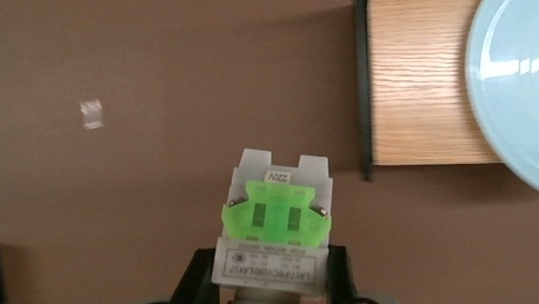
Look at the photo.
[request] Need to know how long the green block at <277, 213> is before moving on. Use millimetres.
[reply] 36
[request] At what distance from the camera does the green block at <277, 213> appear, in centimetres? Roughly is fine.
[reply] 15
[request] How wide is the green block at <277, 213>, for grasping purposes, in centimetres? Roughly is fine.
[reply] 2
